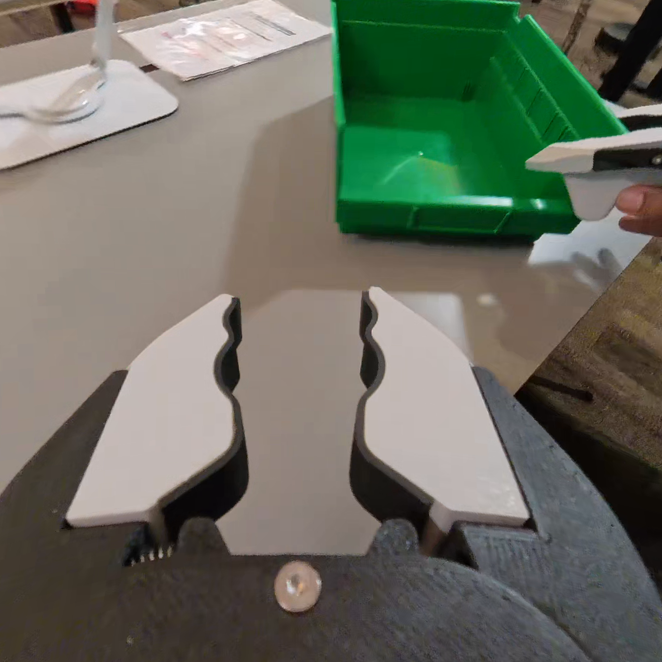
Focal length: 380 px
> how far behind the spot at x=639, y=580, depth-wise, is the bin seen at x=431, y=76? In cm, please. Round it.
43
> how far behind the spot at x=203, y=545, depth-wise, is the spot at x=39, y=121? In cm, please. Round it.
34
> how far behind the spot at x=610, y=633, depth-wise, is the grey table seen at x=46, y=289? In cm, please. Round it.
23
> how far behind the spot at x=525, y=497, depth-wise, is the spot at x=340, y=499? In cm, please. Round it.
16
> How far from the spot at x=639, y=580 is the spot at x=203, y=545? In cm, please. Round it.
6
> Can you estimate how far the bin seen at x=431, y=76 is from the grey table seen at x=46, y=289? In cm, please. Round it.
49
